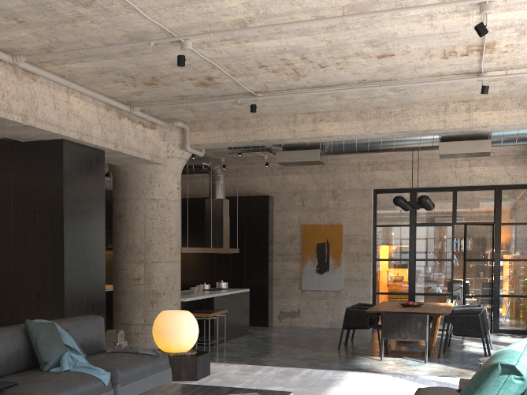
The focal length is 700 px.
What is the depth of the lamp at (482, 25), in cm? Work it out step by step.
Edge pixels: (488, 0), (479, 37)
Actual span ~ 29.8 cm
Apparent span = sqrt((488 - 479)**2 + (37 - 0)**2) = 38 px
Distance from the camera = focal length * actual span / apparent span = 700 * 29.8 / 38 = 548.9 cm
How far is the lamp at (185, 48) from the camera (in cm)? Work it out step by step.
Edge pixels: (188, 39), (181, 67)
Actual span ~ 26.8 cm
Apparent span = sqrt((188 - 181)**2 + (67 - 39)**2) = 29 px
Distance from the camera = focal length * actual span / apparent span = 700 * 26.8 / 29 = 646.9 cm
